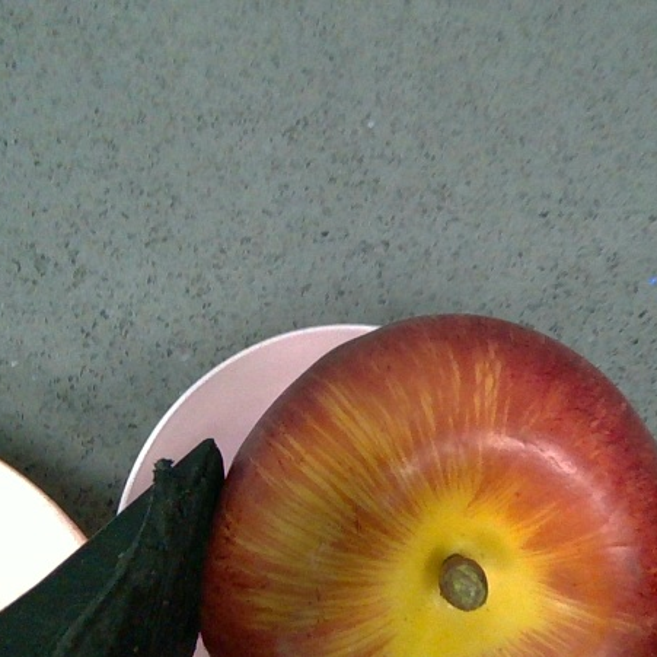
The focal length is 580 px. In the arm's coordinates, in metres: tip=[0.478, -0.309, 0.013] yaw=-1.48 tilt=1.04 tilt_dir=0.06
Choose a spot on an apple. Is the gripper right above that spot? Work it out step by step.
Apple: at (449, 510)
Spot straight below the gripper: (441, 463)
Gap right in the picture ≈ -0.003 m
Gap up in the picture ≈ -0.015 m
Picture right, in the arm's axes = (cos(yaw), sin(yaw)) = (cos(-1.48), sin(-1.48)) = (0.091, -0.996)
Picture up, in the arm's axes = (-sin(yaw), cos(yaw)) = (0.996, 0.091)
Move = gap right * picture right + gap up * picture up = -0.003 * (0.091, -0.996) + (-0.015) * (0.996, 0.091) = (-0.015, 0.002) m
Goal = tip + move = (0.478, -0.309) + (-0.015, 0.002) = (0.463, -0.307) m
Distance to move = sqrt((-0.015)^2 + 0.002^2) = 0.015 m
Lined up (within 0.02 m)? 0.015 < 0.02, so yes
